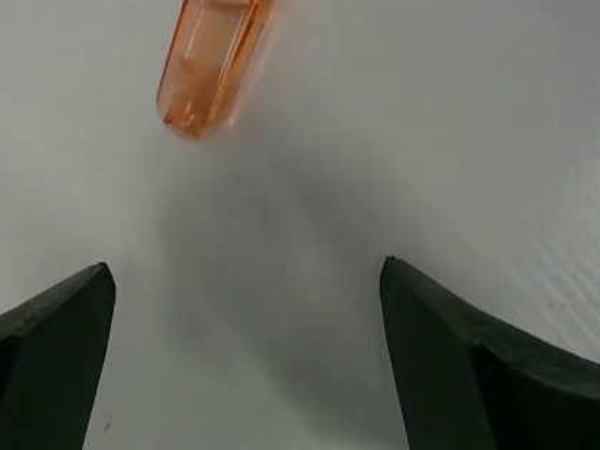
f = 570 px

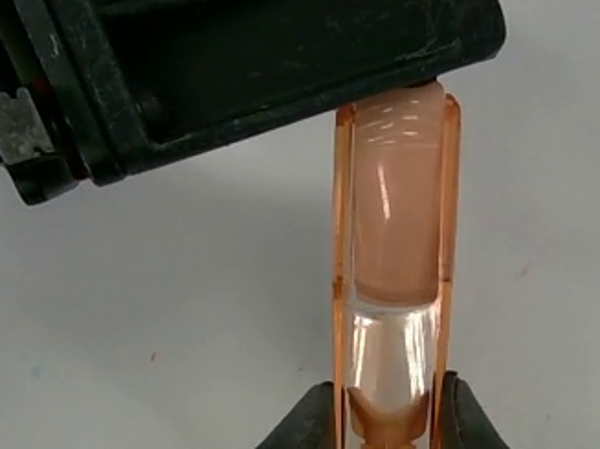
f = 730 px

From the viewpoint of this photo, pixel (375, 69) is 0.13 metres away.
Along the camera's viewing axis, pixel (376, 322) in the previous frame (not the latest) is 0.16 metres out.
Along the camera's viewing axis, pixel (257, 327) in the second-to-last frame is 0.17 metres out.
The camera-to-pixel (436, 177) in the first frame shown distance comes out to 0.15 metres.
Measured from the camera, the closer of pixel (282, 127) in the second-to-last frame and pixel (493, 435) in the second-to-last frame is pixel (493, 435) in the second-to-last frame.
